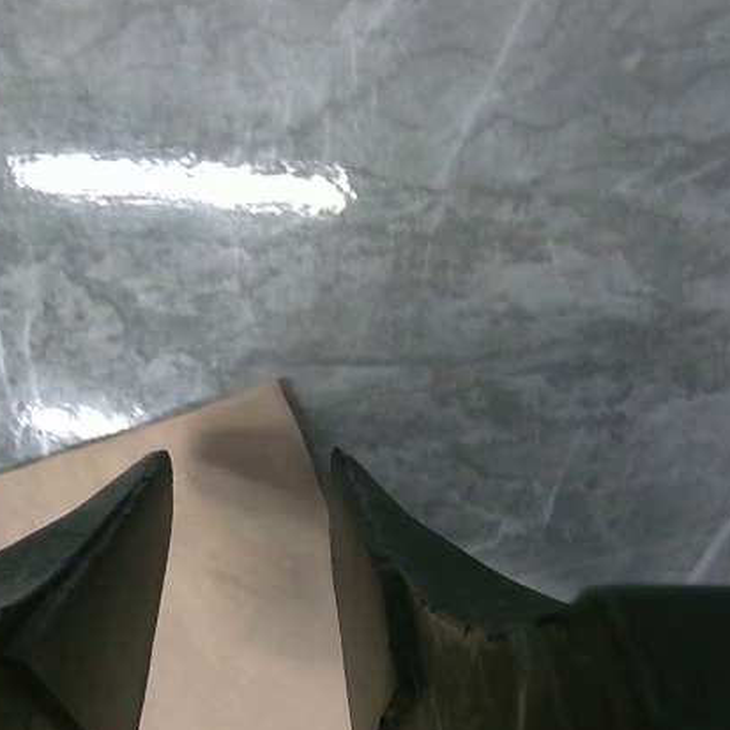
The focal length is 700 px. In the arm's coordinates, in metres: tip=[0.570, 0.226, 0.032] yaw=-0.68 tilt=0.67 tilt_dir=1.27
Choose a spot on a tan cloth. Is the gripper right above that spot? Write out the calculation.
Tan cloth: at (244, 727)
Where the gripper would land: (263, 452)
Offset right in the image: about -0.006 m
Offset up in the image: about -0.080 m
Image right, in the arm's axes = (cos(yaw), sin(yaw)) = (cos(-0.68), sin(-0.68)) = (0.778, -0.629)
Image up, in the arm's axes = (-sin(yaw), cos(yaw)) = (0.629, 0.778)
Move = offset right * image right + offset up * image up = -0.006 * (0.778, -0.629) + (-0.080) * (0.629, 0.778) = (-0.055, -0.058) m
Target = tip + move = (0.570, 0.226) + (-0.055, -0.058) = (0.515, 0.168) m
Distance to move = sqrt((-0.055)^2 + (-0.058)^2) = 0.080 m
Lined up (within 0.02 m)? 0.080 >= 0.02, so no
